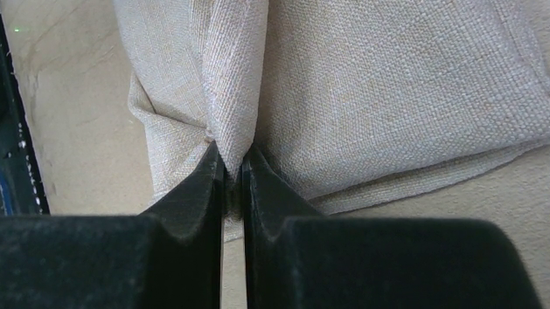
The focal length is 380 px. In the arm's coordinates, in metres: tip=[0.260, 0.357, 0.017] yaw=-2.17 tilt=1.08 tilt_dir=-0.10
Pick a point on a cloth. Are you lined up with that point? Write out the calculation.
Cloth: at (330, 41)
Where the gripper would land if lowered straight down: (233, 147)
Gap right in the image ≈ 0.040 m
Gap up in the image ≈ 0.038 m
Image right, in the arm's axes = (cos(yaw), sin(yaw)) = (cos(-2.17), sin(-2.17)) = (-0.564, -0.826)
Image up, in the arm's axes = (-sin(yaw), cos(yaw)) = (0.826, -0.564)
Move = gap right × image right + gap up × image up = 0.040 × (-0.564, -0.826) + 0.038 × (0.826, -0.564) = (0.009, -0.054) m
New position = tip + move = (0.260, 0.357) + (0.009, -0.054) = (0.269, 0.303) m
Length of the move = √(0.009² + (-0.054)²) = 0.055 m
Lined up (within 0.02 m)? 0.055 ≥ 0.02, so no
